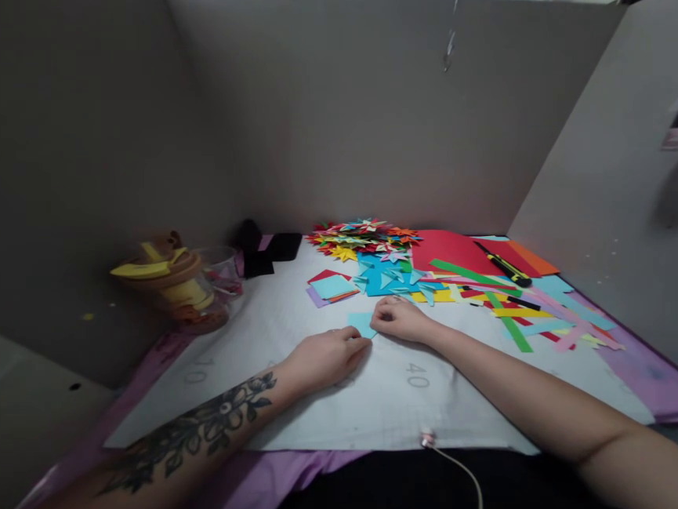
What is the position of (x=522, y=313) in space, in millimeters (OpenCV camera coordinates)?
(346, 147, 423)

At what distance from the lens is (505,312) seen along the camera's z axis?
1.391 feet

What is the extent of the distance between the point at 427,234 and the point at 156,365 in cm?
67.0

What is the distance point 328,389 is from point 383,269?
0.328 meters

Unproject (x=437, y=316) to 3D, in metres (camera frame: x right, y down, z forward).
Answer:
(0.182, 0.151, 0.431)

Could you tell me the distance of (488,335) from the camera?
1.258 feet

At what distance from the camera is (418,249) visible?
0.633 meters

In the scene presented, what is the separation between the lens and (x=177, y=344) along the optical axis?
41.7cm

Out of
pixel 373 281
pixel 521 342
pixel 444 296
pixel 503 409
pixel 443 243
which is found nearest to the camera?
pixel 503 409

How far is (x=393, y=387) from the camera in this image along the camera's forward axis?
1.030 ft

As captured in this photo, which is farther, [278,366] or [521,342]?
[521,342]

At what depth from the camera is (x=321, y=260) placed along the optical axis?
623 millimetres

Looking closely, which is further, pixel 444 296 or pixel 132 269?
pixel 444 296

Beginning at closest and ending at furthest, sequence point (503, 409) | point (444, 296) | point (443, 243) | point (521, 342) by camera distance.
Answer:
point (503, 409)
point (521, 342)
point (444, 296)
point (443, 243)

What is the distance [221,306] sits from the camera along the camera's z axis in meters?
0.445

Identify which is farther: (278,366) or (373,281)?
(373,281)

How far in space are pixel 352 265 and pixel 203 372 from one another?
1.205 feet

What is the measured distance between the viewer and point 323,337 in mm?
347

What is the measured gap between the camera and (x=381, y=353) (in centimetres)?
37.2

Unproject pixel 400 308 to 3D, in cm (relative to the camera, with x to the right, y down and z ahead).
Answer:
(10.0, 11.6, 38.8)

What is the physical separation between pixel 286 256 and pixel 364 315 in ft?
1.021

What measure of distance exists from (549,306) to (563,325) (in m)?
0.054

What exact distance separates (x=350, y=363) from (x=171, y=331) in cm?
31.2
